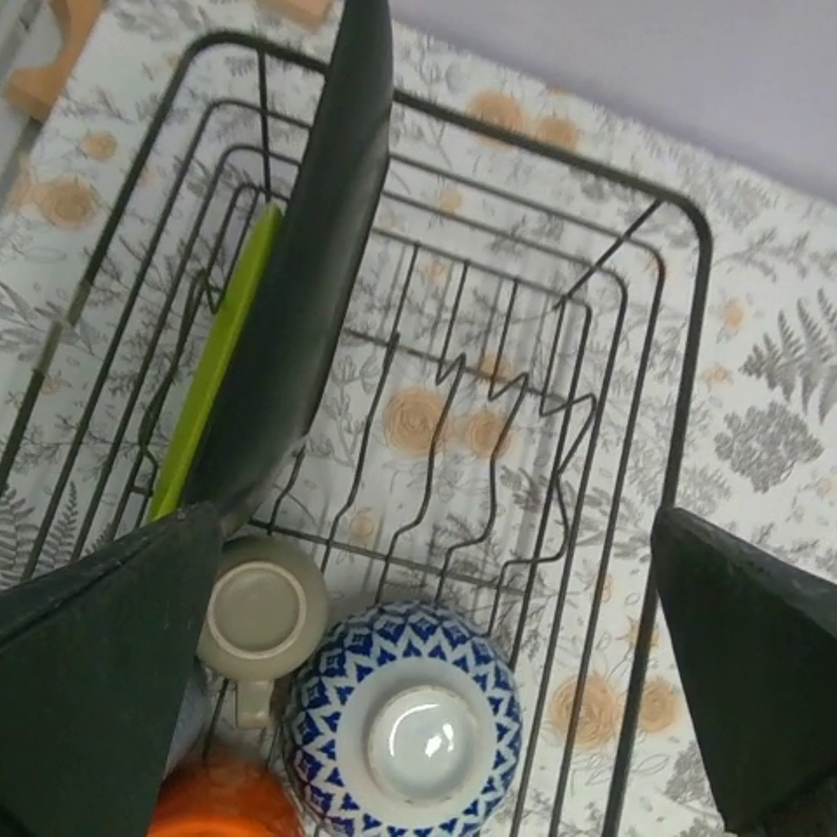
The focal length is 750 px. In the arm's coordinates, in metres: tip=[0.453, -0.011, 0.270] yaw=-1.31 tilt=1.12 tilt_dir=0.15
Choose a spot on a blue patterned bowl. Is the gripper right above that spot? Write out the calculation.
Blue patterned bowl: pixel (401, 722)
Going straight down, the gripper lands at: (322, 574)
Offset right in the image ≈ 0.029 m
Offset up in the image ≈ -0.063 m
Image right, in the arm's axes = (cos(yaw), sin(yaw)) = (cos(-1.31), sin(-1.31)) = (0.258, -0.966)
Image up, in the arm's axes = (-sin(yaw), cos(yaw)) = (0.966, 0.258)
Move = offset right × image right + offset up × image up = 0.029 × (0.258, -0.966) + (-0.063) × (0.966, 0.258) = (-0.053, -0.044) m
New position = tip + move = (0.453, -0.011) + (-0.053, -0.044) = (0.400, -0.055) m
Length of the move = √((-0.053)² + (-0.044)²) = 0.069 m
Lined up (within 0.02 m)? 0.069 ≥ 0.02, so no
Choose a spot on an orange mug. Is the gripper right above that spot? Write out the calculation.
Orange mug: pixel (222, 801)
Going straight down, the gripper lands at: (322, 574)
Offset right in the image ≈ -0.041 m
Offset up in the image ≈ -0.089 m
Image right, in the arm's axes = (cos(yaw), sin(yaw)) = (cos(-1.31), sin(-1.31)) = (0.258, -0.966)
Image up, in the arm's axes = (-sin(yaw), cos(yaw)) = (0.966, 0.258)
Move = offset right × image right + offset up × image up = -0.041 × (0.258, -0.966) + (-0.089) × (0.966, 0.258) = (-0.097, 0.017) m
New position = tip + move = (0.453, -0.011) + (-0.097, 0.017) = (0.356, 0.006) m
Length of the move = √((-0.097)² + 0.017²) = 0.098 m
Lined up (within 0.02 m)? 0.098 ≥ 0.02, so no
